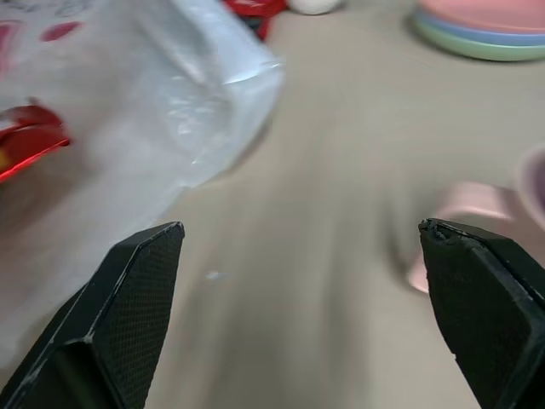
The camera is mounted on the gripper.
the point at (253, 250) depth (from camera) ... 21.2 centimetres.
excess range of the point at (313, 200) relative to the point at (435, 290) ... 14.8 centimetres.
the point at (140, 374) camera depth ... 6.9 centimetres.
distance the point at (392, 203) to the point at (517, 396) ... 18.0 centimetres.
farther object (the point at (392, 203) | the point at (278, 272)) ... The point at (392, 203).
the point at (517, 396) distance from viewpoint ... 6.1 centimetres.
